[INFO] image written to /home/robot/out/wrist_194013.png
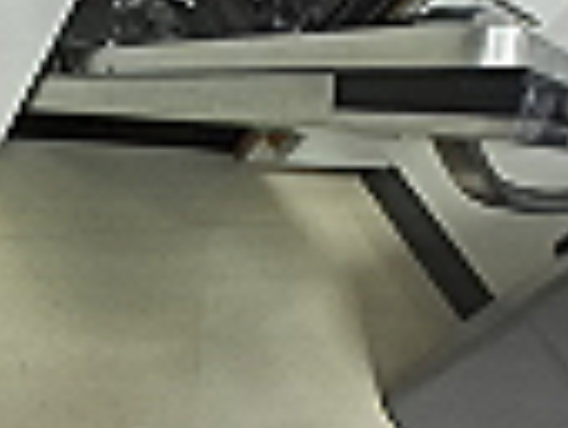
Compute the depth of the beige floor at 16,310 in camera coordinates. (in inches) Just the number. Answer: 32.4
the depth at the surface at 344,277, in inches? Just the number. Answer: 55.4
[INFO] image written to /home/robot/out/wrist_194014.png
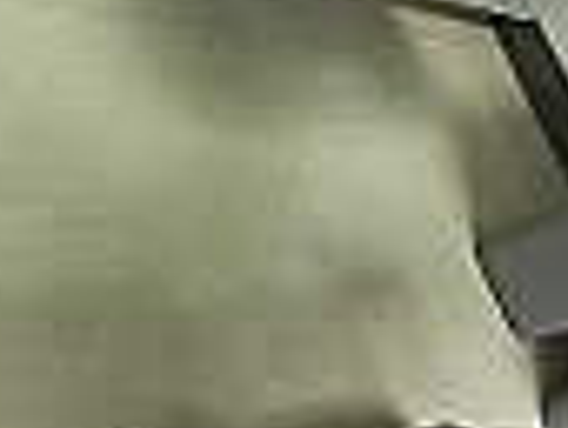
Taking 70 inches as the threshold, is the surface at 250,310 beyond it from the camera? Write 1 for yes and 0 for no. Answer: 0
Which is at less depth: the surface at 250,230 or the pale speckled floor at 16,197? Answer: pale speckled floor at 16,197
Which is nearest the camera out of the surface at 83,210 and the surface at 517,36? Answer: surface at 83,210
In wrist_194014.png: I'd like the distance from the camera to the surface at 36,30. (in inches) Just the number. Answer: 30.8
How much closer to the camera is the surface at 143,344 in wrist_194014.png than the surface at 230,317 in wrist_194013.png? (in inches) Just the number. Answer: 15.2
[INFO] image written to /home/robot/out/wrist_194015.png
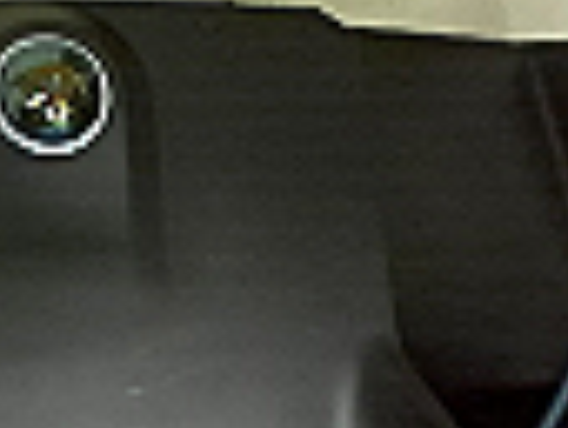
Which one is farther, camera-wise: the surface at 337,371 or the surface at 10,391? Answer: surface at 337,371
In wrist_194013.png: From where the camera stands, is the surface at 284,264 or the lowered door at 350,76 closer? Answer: lowered door at 350,76
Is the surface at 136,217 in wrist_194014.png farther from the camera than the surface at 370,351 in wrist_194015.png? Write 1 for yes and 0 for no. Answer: 1
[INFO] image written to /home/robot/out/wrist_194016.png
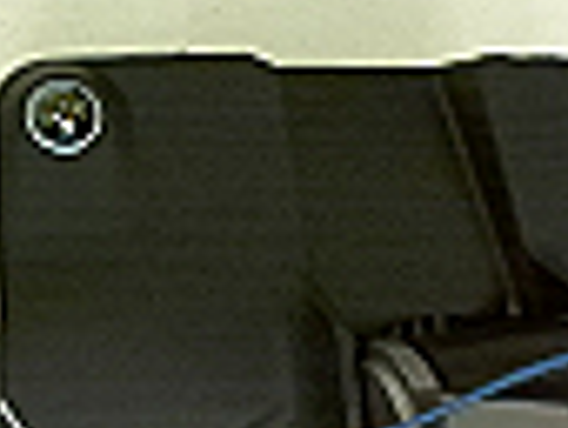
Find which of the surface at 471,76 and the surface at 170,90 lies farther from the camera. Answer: surface at 471,76
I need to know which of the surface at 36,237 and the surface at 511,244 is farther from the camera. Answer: surface at 511,244
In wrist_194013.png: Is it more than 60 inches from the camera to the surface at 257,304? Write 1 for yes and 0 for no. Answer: 0
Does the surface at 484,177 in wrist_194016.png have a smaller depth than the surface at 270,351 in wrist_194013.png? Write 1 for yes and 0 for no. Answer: 1
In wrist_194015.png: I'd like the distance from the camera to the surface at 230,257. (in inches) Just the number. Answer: 11.7
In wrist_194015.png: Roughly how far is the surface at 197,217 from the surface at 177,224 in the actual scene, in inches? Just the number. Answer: 0.4
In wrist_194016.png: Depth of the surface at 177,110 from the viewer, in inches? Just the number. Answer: 18.3
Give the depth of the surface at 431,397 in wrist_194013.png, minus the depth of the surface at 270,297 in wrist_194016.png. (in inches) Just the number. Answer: 27.5
